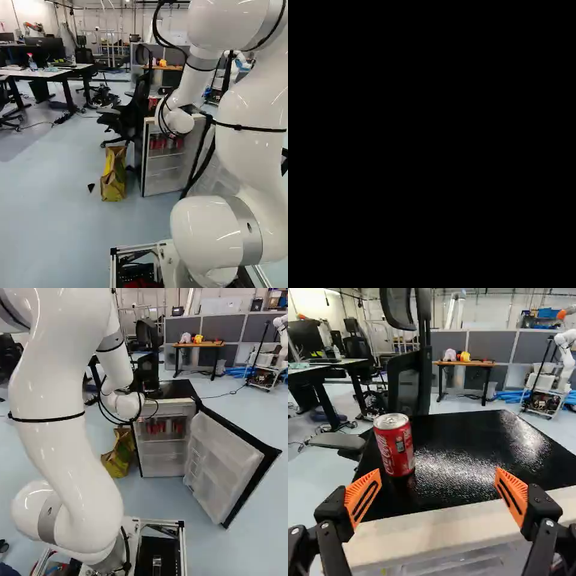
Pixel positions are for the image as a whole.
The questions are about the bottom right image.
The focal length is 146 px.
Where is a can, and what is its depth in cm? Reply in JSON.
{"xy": [394, 445], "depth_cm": 23.1}
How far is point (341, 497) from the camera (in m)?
0.123
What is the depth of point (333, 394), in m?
3.435
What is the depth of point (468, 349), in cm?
272.5
